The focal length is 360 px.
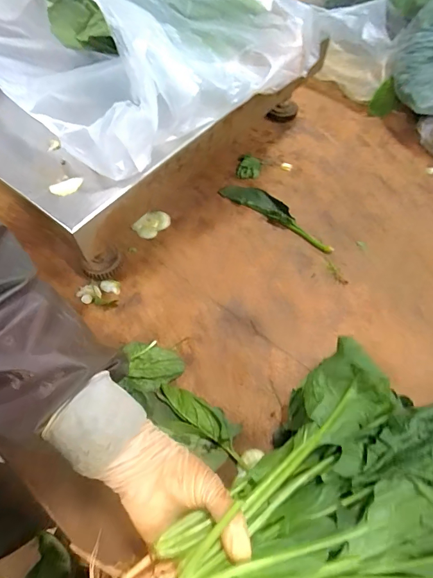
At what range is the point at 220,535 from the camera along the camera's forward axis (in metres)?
0.249

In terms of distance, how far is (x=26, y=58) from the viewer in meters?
0.452

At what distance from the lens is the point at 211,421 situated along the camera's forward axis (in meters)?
0.374

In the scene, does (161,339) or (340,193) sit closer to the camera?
(161,339)

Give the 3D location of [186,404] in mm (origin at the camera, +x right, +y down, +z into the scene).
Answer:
(-31, 122, 383)

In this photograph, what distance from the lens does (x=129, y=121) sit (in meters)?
0.347

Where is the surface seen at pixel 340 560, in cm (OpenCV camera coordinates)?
(8.8, 19.1, 25.6)

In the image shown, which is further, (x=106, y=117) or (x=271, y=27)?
(x=271, y=27)

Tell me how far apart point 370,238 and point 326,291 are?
0.113 m

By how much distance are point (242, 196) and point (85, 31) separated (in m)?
0.283

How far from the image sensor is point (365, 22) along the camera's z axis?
608 millimetres

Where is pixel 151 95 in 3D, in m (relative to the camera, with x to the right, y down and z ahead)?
(-0.060, -0.178, 0.334)

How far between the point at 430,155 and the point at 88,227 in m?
0.550

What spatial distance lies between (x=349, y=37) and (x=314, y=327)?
1.629 feet

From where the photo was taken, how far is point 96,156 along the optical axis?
372 mm

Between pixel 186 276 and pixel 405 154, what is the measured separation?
423 mm

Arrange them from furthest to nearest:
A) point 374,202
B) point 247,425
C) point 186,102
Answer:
point 374,202 > point 247,425 > point 186,102

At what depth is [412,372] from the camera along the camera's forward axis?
1.358 ft

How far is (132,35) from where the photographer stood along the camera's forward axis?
1.008 feet

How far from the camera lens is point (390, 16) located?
61.2 cm

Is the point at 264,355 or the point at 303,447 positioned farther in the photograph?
the point at 264,355

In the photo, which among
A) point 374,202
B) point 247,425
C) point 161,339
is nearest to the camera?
point 247,425

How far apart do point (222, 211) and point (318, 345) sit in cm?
23.9
